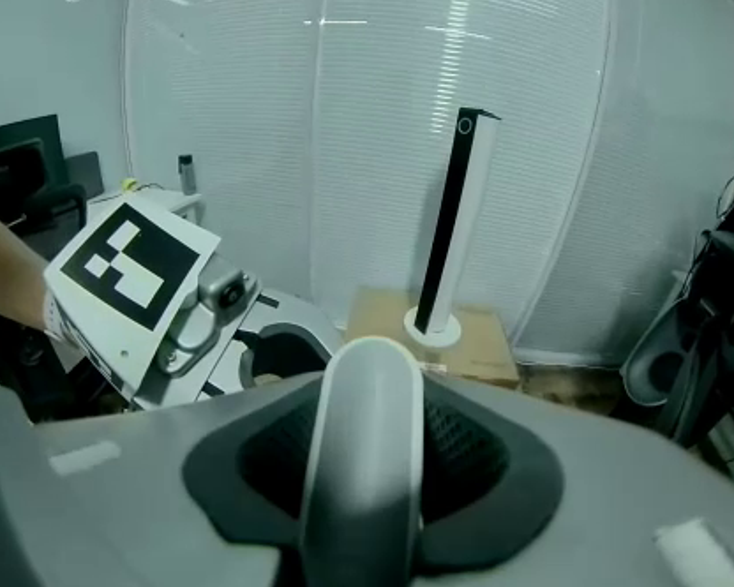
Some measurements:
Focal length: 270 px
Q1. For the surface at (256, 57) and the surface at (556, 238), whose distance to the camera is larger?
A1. the surface at (556, 238)

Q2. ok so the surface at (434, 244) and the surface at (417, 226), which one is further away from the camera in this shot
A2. the surface at (417, 226)

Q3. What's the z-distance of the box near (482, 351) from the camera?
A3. 105.4 centimeters

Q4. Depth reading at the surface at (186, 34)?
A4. 72.7 centimeters

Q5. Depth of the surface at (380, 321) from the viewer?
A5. 115.1 centimeters

